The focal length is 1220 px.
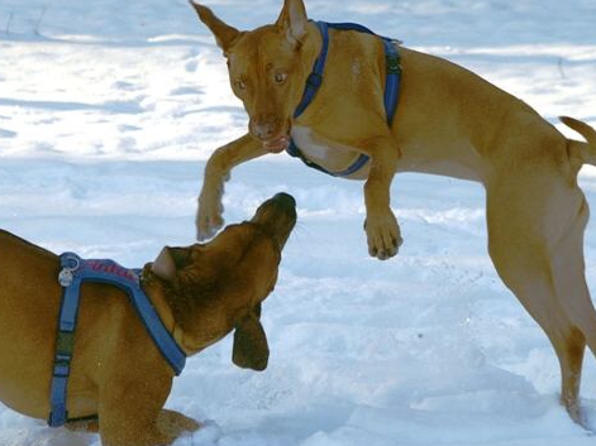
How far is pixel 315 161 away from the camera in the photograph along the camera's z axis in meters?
5.30

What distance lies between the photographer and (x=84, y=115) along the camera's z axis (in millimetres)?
9855

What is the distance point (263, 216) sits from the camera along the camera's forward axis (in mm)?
4354

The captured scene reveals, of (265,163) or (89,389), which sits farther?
(265,163)

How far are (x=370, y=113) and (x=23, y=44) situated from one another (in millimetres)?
8267

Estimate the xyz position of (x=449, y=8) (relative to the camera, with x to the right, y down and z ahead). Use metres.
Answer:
(1.82, -2.58, 14.64)

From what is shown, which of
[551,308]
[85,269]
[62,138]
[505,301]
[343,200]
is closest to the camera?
[85,269]

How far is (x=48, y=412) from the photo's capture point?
430 centimetres

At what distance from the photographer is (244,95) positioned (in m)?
4.81

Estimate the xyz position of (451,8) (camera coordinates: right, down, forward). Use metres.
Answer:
(1.84, -2.58, 14.64)

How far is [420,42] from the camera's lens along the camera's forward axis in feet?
42.2

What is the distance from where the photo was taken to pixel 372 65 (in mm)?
5151

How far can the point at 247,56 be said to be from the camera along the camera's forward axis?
15.6 ft

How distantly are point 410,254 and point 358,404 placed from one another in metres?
2.09

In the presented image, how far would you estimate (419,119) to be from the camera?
517 cm

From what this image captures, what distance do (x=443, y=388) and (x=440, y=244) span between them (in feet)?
5.99

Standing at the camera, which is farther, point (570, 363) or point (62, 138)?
point (62, 138)

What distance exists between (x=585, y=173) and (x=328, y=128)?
4059 millimetres

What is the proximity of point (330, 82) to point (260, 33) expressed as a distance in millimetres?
384

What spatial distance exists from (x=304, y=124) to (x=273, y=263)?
861 millimetres

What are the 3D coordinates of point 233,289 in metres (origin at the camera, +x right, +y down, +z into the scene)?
(-0.23, 0.23, 4.25)

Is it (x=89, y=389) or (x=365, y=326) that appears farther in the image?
(x=365, y=326)

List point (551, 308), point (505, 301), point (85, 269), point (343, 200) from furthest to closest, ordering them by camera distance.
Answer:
point (343, 200) > point (505, 301) > point (551, 308) > point (85, 269)
